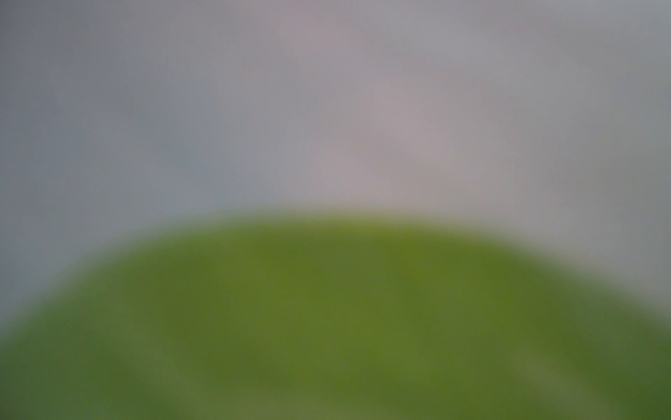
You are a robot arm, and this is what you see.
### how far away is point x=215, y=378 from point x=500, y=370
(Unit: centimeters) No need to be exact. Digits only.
12

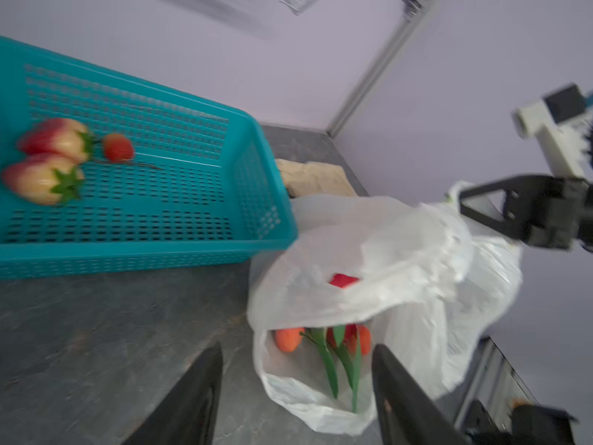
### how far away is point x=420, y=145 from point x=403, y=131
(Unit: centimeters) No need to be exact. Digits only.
7

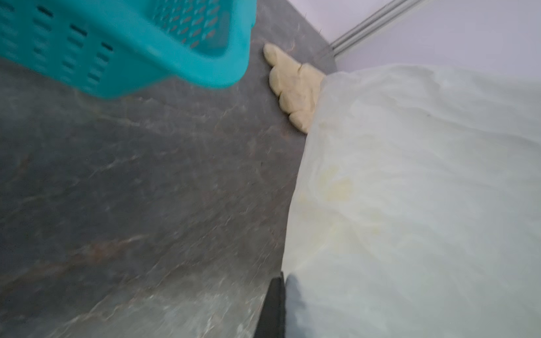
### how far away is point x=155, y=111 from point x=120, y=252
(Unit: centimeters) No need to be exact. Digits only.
10

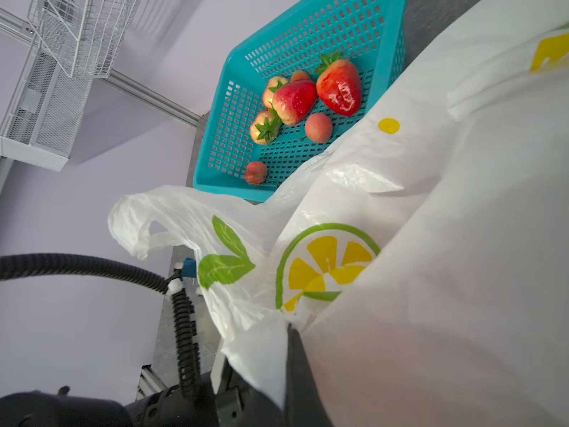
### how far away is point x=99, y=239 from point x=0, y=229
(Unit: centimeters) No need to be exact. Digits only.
17

